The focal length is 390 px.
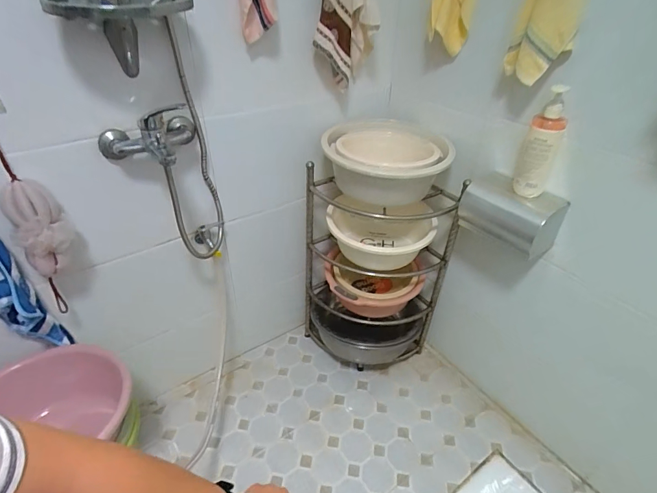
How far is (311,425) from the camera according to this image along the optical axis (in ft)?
3.978

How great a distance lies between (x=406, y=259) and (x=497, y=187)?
31.4cm

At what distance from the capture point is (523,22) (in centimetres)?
77.1

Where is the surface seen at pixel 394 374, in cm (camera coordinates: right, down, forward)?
(23.4, 45.5, 136.9)

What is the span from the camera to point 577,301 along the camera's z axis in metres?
1.037

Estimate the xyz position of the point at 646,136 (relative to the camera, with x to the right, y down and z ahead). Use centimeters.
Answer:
(62.0, -21.4, 75.0)

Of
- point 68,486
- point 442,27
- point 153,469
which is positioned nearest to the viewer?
point 68,486

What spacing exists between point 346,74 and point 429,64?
0.853 ft

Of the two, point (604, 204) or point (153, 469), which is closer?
point (153, 469)

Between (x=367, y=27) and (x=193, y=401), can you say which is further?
(x=193, y=401)

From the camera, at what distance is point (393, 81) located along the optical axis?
48.16 inches

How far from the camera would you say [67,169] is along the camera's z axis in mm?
881

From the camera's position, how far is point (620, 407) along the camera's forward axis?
104.4 cm

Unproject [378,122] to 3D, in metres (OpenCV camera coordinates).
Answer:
(0.153, -0.378, 1.174)

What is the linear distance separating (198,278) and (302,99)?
1.946 ft

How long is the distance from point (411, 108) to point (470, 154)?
0.256 metres

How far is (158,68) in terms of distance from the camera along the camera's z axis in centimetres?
81.2

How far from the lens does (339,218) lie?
121.2 centimetres

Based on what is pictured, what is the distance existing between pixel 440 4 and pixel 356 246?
0.629 metres

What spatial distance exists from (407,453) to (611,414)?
57.4 cm

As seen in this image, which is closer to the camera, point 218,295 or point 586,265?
point 586,265

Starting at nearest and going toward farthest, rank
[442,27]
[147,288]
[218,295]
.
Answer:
[442,27], [147,288], [218,295]

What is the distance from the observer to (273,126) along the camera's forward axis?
1121 mm
